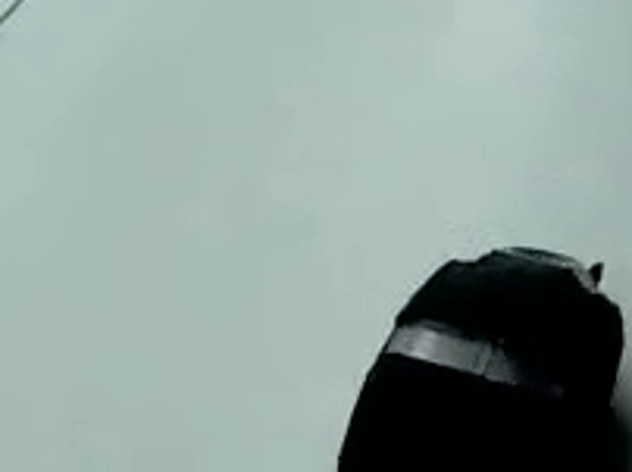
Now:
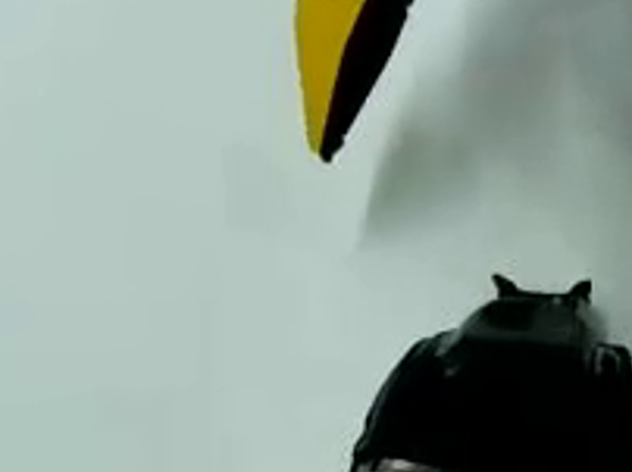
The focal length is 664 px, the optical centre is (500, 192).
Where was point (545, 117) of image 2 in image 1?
[581, 146]
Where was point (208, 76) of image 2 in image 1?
[300, 67]
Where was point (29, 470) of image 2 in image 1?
[68, 362]
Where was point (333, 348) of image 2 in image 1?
[370, 298]
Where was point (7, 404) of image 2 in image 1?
[60, 304]
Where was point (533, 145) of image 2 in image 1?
[567, 166]
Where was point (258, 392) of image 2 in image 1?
[297, 324]
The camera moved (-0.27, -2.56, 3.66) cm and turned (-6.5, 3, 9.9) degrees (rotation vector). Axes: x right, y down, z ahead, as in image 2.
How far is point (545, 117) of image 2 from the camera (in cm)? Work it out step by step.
In image 1: (581, 146)
Lens distortion: small
Without the rotation = (581, 146) rotated by (6.5, -3, -9.9) degrees = (531, 60)
Disparity in y = 60 − 117 = -57 px
Pixels from centre = 60 − 192 = -132 px
Depth = (focal length × move down − pixels from centre × move ahead) ÷ disparity = (664 × (-2.56) − (-132) × 3.66) ÷ (-57) = (-1699.84 − (-483.12)) ÷ (-57) = -1216.72 ÷ (-57) = 21.3 cm
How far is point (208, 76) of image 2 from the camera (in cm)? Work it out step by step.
In image 1: (300, 67)
Lens distortion: too large to triangulate
Estimated depth ≈ 24.0 cm
